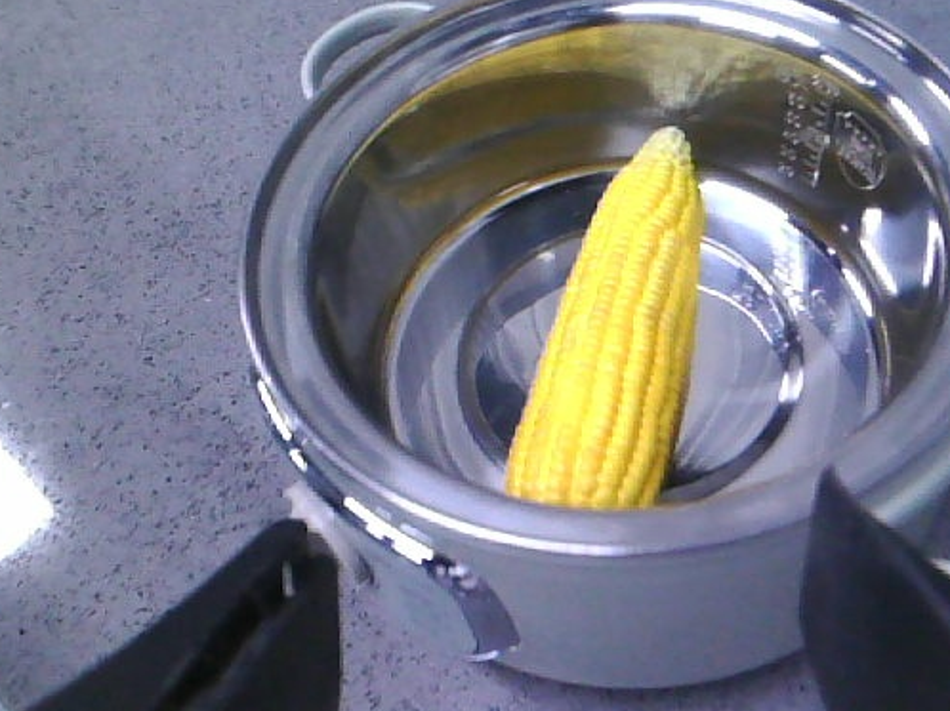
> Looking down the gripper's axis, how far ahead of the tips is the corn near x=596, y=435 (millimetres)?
Around 160 mm to go.
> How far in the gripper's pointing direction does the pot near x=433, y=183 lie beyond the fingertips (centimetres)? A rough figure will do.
Estimated 27 cm.
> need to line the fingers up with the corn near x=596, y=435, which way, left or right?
Right, judging by the image.
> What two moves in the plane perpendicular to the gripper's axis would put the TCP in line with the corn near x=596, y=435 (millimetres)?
Shift 11 mm right and 63 mm down.
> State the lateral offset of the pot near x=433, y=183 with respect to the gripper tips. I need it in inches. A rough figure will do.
From here, 2 in left.
